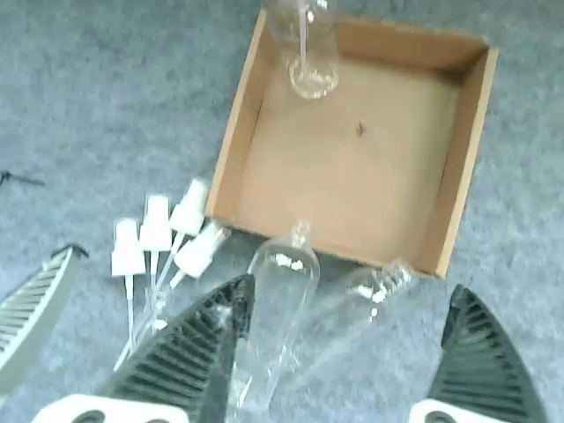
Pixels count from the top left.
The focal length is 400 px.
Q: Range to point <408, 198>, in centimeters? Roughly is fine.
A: Point <408, 198> sits about 28 cm away.
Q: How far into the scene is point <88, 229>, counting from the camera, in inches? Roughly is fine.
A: 12 in or so.
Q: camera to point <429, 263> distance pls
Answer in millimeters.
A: Approximately 251 mm.
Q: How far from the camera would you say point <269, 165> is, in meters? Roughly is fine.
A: It's 0.29 m away.
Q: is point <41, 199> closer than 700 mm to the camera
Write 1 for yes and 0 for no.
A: 1
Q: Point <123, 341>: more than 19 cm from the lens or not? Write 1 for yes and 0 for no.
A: 1
